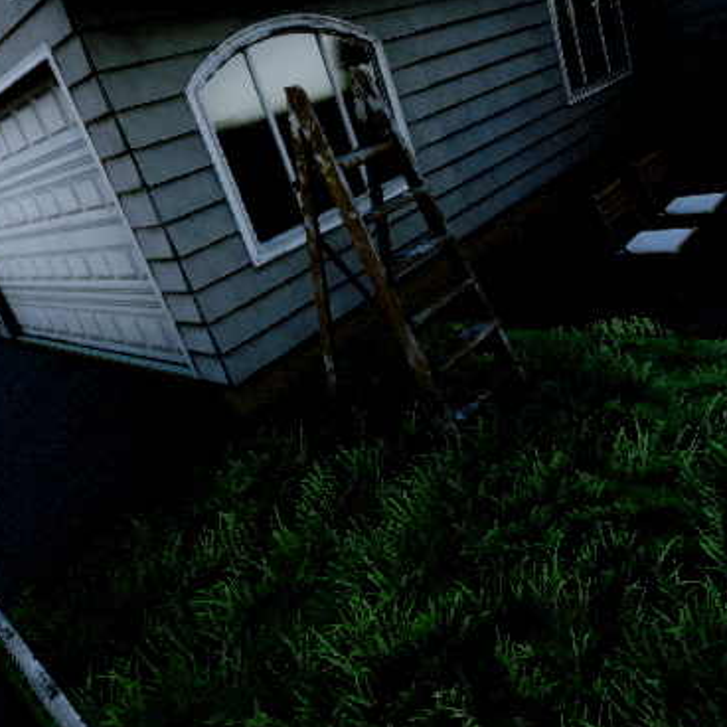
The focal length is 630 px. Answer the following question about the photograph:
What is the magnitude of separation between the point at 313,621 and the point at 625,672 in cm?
144

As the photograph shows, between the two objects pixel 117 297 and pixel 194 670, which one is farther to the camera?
pixel 117 297

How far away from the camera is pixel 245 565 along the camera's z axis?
3574mm

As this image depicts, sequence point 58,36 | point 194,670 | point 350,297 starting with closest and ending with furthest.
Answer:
point 194,670
point 58,36
point 350,297

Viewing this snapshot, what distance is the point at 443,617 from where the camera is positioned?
2932mm

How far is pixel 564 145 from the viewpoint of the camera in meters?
7.38

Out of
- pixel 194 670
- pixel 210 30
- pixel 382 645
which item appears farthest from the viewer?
pixel 210 30

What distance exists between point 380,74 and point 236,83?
4.80 ft

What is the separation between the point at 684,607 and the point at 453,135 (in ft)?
16.0

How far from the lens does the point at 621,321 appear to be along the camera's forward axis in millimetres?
4208

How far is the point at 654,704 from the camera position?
89.3 inches

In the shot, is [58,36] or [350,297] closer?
[58,36]

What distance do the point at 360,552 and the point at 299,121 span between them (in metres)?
2.25

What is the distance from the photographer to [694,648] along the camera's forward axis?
7.10ft

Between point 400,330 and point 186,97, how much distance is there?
2.25 m

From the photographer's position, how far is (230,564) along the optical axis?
3832mm

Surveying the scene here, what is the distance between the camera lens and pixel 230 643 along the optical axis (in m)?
3.13

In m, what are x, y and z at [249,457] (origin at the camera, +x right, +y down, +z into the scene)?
(-0.79, 0.63, 4.77)

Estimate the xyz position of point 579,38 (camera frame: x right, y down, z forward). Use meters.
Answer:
(2.83, -4.27, 7.55)

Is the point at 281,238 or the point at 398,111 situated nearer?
the point at 281,238

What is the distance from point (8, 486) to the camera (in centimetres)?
547

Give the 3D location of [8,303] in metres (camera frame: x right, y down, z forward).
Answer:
(-4.57, -0.86, 8.61)

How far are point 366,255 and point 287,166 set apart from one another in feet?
5.94
